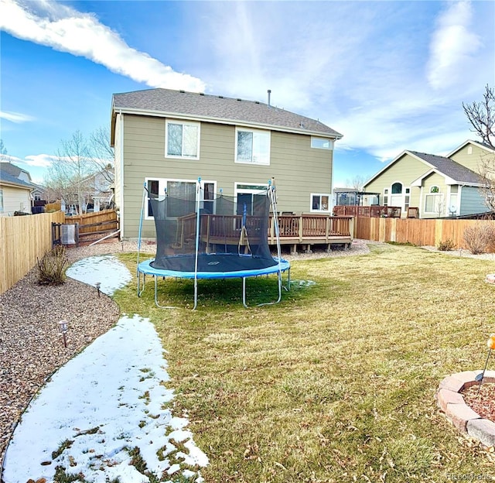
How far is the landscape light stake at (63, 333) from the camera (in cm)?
401.6
